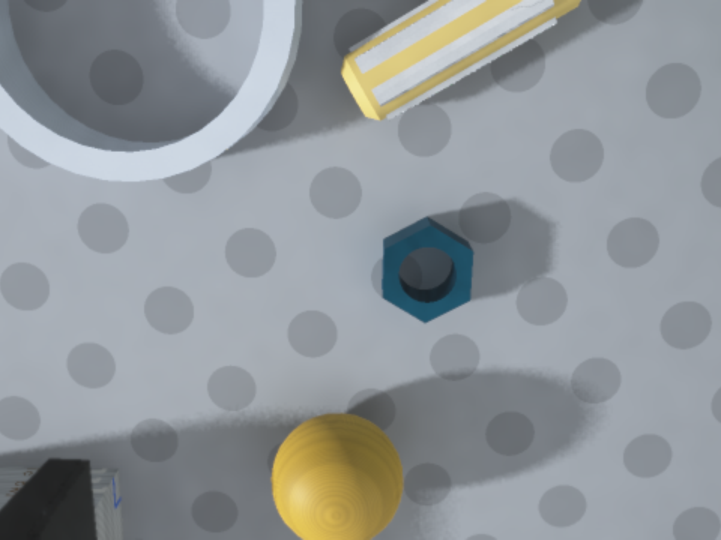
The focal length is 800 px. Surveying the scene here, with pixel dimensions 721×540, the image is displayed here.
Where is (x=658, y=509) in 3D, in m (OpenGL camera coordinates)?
(0.099, -0.079, -0.267)

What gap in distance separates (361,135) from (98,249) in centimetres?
8.8

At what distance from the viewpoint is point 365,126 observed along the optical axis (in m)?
0.235

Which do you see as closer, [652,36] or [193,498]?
[652,36]

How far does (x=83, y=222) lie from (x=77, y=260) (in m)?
0.012

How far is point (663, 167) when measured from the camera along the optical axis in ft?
0.780

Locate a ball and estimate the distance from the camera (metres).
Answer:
[337, 479], 0.223 metres

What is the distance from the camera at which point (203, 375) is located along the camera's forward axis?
0.256 meters

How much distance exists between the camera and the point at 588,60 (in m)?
0.230

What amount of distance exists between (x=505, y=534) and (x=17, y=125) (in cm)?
19.8

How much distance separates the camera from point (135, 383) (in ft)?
0.842

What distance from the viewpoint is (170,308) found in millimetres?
250

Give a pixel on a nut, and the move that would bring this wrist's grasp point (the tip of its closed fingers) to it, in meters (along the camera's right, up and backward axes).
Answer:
(439, 294), offset (0.013, 0.033, -0.114)

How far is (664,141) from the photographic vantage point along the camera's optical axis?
0.236 meters

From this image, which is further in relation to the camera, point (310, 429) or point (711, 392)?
point (711, 392)

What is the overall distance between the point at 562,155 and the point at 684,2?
2.08 inches

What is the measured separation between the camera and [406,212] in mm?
242

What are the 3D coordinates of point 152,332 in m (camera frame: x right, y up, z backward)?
(-0.066, -0.020, -0.252)
